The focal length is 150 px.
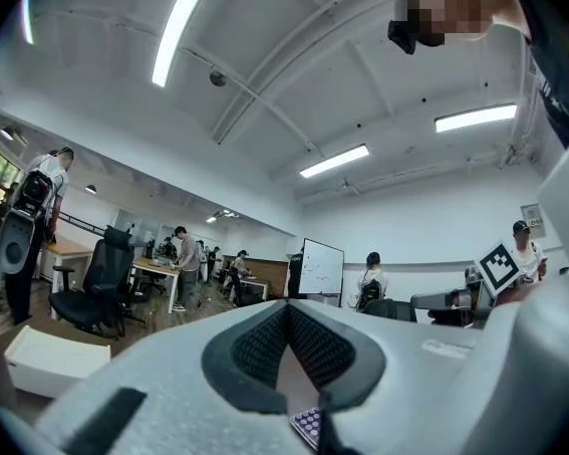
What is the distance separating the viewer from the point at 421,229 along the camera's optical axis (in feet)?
7.062

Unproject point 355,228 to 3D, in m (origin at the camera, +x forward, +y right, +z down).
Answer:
(3.113, 1.548, 0.021)

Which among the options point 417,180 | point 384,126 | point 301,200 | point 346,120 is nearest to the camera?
point 384,126

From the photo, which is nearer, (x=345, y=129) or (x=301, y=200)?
(x=345, y=129)

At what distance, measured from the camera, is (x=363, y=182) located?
112.69 inches

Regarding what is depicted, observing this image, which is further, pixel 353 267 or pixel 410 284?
pixel 353 267

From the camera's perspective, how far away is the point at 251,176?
3.312m

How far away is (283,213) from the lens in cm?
386.7

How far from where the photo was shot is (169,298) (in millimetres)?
2627

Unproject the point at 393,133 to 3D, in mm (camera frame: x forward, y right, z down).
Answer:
(1850, 1721, -1484)

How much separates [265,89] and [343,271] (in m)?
3.536

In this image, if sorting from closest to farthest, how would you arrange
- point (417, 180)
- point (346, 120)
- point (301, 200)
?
point (346, 120) → point (417, 180) → point (301, 200)

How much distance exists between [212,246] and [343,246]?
454.7cm

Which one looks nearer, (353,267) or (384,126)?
(384,126)

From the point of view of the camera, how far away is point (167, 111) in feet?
6.612

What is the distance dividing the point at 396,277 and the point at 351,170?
2.256 meters

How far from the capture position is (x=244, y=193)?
124.65 inches

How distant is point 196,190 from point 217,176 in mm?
524

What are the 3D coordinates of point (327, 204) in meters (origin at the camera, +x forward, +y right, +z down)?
(3.838, 1.125, -0.603)

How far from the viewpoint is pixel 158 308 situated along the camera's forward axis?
1978mm

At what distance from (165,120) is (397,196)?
4.747 m

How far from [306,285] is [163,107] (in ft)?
13.791

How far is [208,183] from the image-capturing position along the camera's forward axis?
2641 mm
